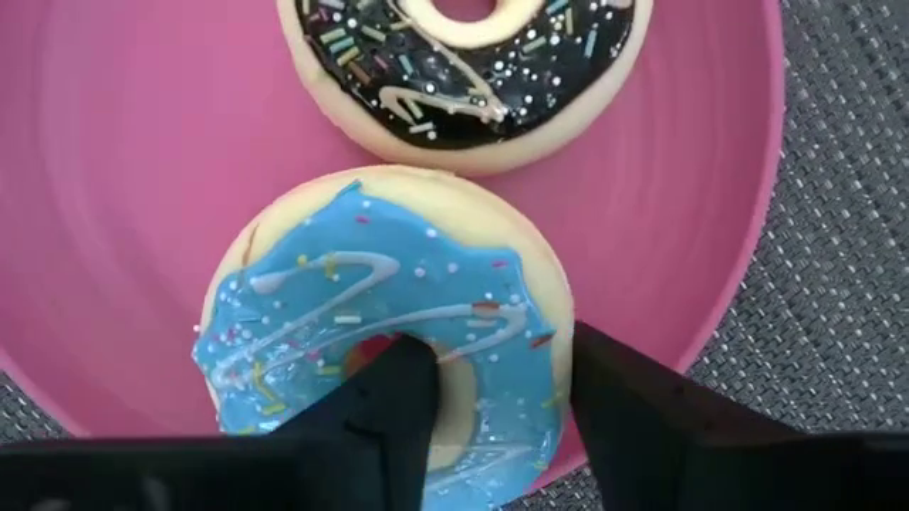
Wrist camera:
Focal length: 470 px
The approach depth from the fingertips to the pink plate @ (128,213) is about 0.023 meters.
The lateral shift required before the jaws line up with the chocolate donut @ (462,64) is 0.009 meters to the left.
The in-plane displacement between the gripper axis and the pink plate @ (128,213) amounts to 0.098 meters to the left and 0.024 meters up.
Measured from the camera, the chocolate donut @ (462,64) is 0.092 meters away.
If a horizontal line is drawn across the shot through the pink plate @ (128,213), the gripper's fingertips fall below it.
